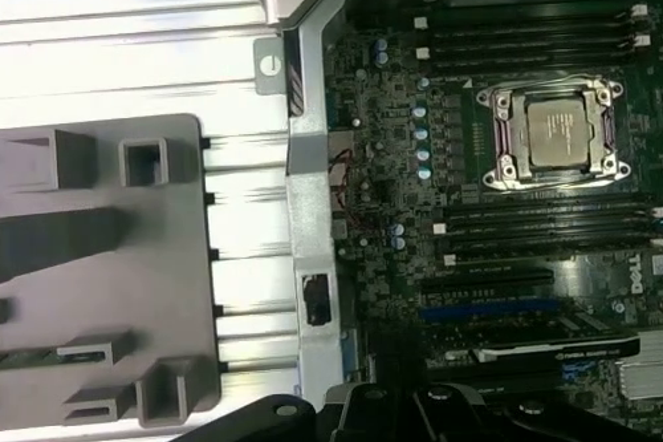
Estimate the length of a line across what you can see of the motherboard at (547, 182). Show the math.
Physical size ≈ 26.4 cm
Endpoints: (540, 6), (556, 392)
Size in the image = √((556 − 540)² + (392 − 6)²) = 386 px
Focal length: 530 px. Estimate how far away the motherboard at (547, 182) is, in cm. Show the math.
Depth = focal length × physical size / size in the image = 530 × 26.4 / 386 = 36.2 cm
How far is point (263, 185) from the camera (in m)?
0.374
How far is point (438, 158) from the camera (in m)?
0.359
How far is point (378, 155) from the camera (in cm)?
35.8
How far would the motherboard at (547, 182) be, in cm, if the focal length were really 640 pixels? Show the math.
Depth = focal length × physical size / size in the image = 640 × 26.4 / 386 = 43.8 cm
